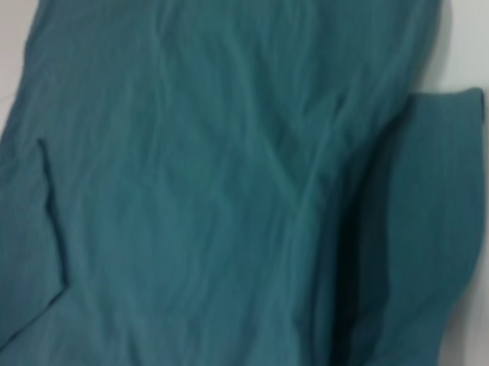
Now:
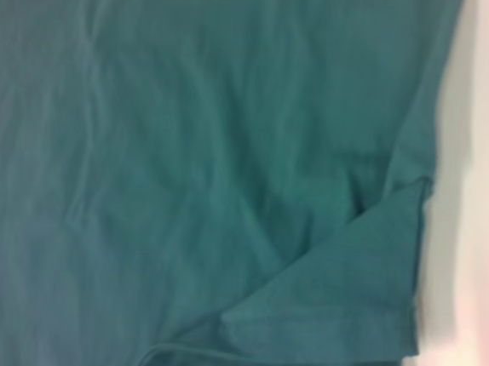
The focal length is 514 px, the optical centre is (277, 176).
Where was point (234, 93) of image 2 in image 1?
[261, 57]
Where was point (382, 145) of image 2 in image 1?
[373, 79]
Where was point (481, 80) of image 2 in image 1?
[455, 11]
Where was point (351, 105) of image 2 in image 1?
[350, 51]
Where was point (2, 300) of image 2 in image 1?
[99, 242]
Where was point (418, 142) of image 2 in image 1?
[401, 71]
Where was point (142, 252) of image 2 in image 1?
[195, 193]
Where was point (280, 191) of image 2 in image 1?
[295, 130]
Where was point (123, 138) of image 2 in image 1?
[182, 107]
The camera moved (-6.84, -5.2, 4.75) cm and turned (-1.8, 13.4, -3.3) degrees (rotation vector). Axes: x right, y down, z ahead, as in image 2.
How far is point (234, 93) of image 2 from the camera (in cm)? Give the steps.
Same point in image 1: (261, 57)
Lens distortion: small
Corrected for the turn = (261, 57) rotated by (1.8, -13.4, 3.3) degrees = (145, 31)
Shift in x = 145 - 234 = -89 px
Pixels from centre = 145 - 277 = -132 px
Depth = (focal length * move right - pixels from centre * move ahead) / shift = (514 * (-6.84) - (-132) * 4.75) / (-89) = (-3515.76 - (-627)) / (-89) = -2888.76 / (-89) = 32.5 cm
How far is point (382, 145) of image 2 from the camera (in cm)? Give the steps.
Same point in image 1: (373, 79)
Lens distortion: small
Corrected for the turn = (373, 79) rotated by (1.8, -13.4, 3.3) degrees = (258, 66)
Shift in x = 258 - 382 = -124 px
Pixels from centre = 258 - 277 = -19 px
Depth = (focal length * move right - pixels from centre * move ahead) / shift = (514 * (-6.84) - (-19) * 4.75) / (-124) = (-3515.76 - (-90.25)) / (-124) = -3425.51 / (-124) = 27.6 cm
